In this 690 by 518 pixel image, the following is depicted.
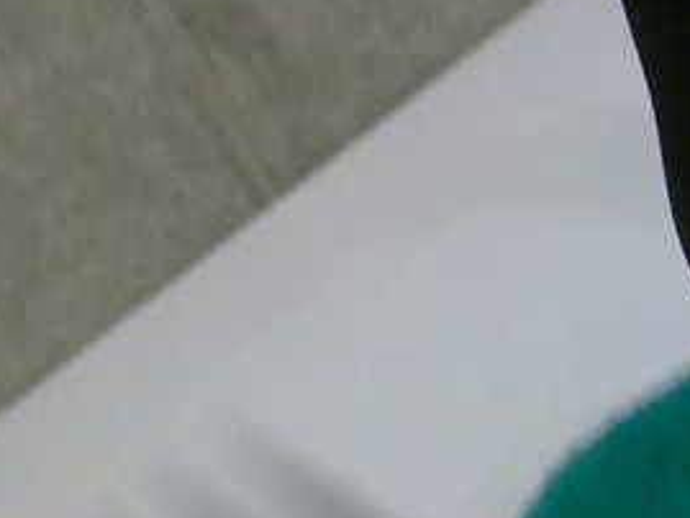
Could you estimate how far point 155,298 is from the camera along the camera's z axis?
21.96 inches

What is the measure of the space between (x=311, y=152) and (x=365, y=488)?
309mm

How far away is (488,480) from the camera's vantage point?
12.00 inches

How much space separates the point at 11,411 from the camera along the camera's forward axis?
51.9cm

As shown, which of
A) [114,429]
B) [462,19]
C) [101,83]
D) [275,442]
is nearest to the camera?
[275,442]

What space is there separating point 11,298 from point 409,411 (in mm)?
268

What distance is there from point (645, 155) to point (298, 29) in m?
0.24

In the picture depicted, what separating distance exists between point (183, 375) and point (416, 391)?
5.33 inches

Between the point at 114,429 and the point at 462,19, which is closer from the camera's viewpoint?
the point at 114,429

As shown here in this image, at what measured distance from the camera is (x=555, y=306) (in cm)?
36.4

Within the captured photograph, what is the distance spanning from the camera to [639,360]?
321 millimetres

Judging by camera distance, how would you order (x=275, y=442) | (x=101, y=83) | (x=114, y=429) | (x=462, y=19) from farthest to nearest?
1. (x=462, y=19)
2. (x=101, y=83)
3. (x=114, y=429)
4. (x=275, y=442)

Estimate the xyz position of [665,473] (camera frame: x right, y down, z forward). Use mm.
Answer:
(68, 46, 229)

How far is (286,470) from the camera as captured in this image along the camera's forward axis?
355mm

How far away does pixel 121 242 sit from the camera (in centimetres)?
55.4

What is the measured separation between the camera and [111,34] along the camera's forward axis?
1.761 ft

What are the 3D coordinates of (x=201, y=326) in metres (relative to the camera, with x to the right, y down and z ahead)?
(-0.071, 0.033, 0.493)

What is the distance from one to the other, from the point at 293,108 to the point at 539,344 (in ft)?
0.95

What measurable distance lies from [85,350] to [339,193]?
0.16 m

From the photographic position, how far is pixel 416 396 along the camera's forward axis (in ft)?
1.17

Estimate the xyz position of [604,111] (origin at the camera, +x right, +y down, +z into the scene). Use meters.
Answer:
(0.115, -0.067, 0.476)
